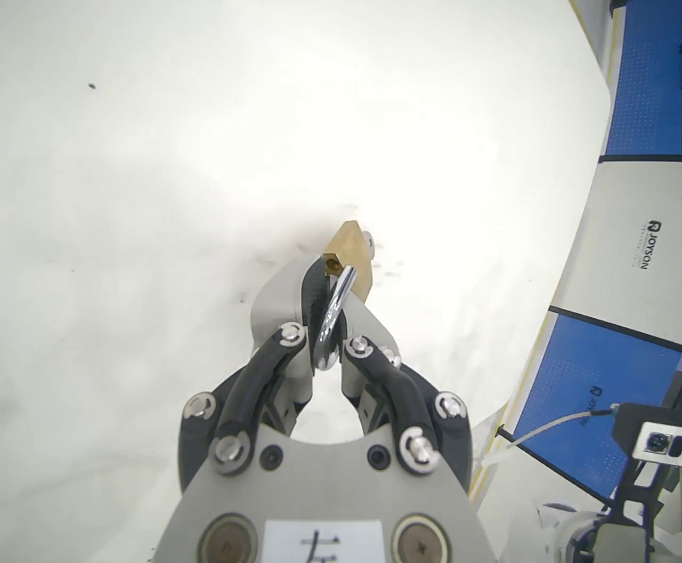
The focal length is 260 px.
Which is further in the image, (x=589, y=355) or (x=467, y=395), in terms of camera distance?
(x=589, y=355)

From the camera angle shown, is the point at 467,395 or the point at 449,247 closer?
the point at 449,247

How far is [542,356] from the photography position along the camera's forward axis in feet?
8.18

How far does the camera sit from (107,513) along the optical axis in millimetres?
134

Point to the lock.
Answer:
(354,249)

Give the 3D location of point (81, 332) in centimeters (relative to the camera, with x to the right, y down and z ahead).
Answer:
(-10.6, 2.2, 10.2)

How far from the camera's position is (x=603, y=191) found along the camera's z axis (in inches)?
83.19

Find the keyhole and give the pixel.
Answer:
(332, 262)

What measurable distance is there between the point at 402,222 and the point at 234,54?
0.13 meters

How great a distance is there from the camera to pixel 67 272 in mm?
94

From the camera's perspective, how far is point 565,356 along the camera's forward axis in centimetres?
234.0

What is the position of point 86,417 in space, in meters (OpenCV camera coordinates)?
(-0.118, 0.065, 0.113)

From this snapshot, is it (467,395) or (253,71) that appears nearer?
(253,71)

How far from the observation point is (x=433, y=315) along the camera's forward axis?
0.24m

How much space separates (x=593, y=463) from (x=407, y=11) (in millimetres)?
3479

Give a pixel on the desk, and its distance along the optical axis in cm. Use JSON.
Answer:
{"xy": [159, 159], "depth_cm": 9.9}

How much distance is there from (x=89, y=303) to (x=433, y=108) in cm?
22.0

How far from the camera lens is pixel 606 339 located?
6.786 feet

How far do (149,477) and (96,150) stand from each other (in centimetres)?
17.5

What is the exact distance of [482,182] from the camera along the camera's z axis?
22.0cm
